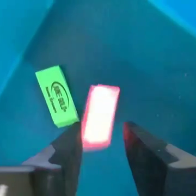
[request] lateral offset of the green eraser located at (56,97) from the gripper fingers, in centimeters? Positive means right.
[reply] -3.6
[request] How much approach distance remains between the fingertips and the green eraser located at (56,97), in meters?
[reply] 0.035
